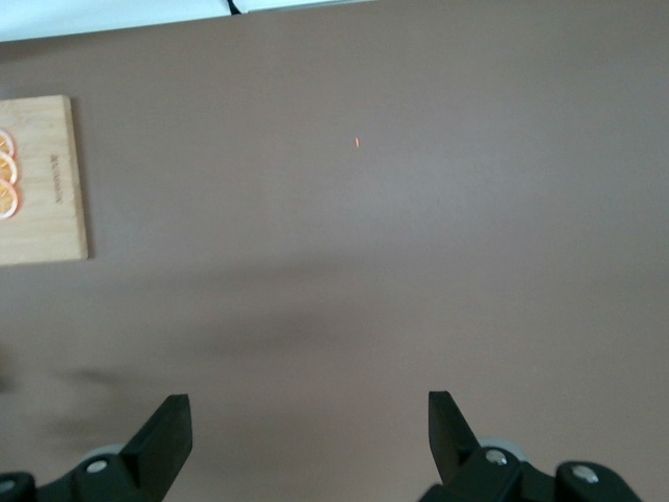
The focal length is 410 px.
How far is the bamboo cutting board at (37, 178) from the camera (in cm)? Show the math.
Actual span ~ 23.7 cm
Edge pixels: (31, 98), (44, 261)
Apparent span = sqrt((44 - 31)**2 + (261 - 98)**2) = 164 px
Depth = focal length * actual span / apparent span = 410 * 23.7 / 164 = 59.2 cm
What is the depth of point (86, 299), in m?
0.618
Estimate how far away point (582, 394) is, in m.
0.585
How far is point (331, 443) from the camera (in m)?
0.616
